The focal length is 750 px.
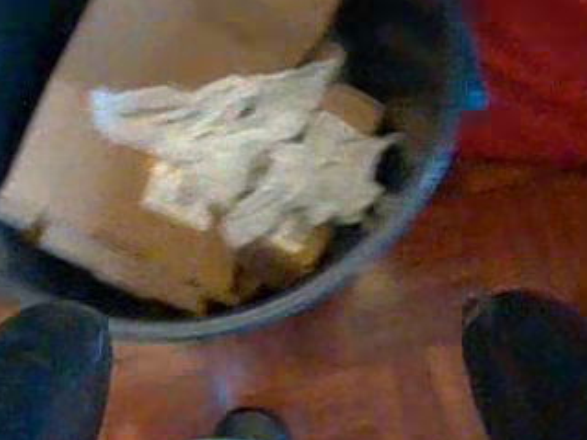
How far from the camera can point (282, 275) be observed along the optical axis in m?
0.484

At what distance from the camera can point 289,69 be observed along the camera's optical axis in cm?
49.3

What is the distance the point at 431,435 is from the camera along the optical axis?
61.1 cm

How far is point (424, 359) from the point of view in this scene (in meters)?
0.619

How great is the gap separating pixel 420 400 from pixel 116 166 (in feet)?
1.032

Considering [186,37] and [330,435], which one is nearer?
[186,37]

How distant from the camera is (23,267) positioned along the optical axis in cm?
40.1

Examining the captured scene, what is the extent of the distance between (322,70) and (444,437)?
1.056 feet

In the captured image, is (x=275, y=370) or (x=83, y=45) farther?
(x=275, y=370)

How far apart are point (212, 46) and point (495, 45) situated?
0.583 ft

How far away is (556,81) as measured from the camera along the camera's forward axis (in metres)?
0.493

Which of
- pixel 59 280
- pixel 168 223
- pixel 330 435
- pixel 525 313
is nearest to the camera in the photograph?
pixel 525 313

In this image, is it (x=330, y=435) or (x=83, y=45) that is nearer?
(x=83, y=45)

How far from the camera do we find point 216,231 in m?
0.509

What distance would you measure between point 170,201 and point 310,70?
5.05 inches

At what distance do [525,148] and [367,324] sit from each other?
0.629ft

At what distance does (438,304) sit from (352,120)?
0.214 meters

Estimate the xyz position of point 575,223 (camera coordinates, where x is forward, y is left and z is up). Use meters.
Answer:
(0.635, -0.239, -0.004)

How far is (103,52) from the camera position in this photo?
48.9 centimetres

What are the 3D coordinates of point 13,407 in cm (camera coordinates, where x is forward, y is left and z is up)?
(6.8, 2.6, -1.8)

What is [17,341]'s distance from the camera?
8.0 cm

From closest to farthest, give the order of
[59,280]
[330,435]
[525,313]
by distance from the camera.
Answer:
1. [525,313]
2. [59,280]
3. [330,435]

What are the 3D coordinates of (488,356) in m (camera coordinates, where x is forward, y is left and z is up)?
(0.092, -0.024, -0.017)
